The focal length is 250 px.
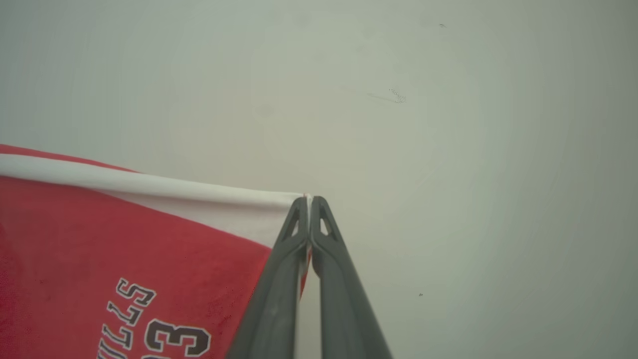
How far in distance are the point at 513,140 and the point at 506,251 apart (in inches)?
5.63

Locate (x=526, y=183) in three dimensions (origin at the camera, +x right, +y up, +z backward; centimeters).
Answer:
(26.7, 2.0, -30.8)

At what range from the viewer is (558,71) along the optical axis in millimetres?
285

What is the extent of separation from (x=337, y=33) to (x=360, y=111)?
4.10 inches

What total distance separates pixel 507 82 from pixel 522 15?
0.271 ft

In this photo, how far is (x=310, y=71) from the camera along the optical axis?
1.032 ft

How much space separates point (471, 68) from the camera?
0.301 meters

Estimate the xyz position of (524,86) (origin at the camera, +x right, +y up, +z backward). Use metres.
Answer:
(0.256, 0.141, -0.295)

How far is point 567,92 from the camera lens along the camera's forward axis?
0.943 ft

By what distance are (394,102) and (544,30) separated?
7.92 inches

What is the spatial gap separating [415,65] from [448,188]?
0.537 feet

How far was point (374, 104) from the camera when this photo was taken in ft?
1.036

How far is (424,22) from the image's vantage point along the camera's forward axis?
301 mm

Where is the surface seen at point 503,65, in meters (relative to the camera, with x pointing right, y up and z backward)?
(0.230, 0.167, -0.295)

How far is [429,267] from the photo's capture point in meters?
0.319

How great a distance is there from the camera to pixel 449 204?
31.6cm

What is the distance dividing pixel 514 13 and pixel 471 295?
362 mm

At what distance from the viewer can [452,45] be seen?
300mm
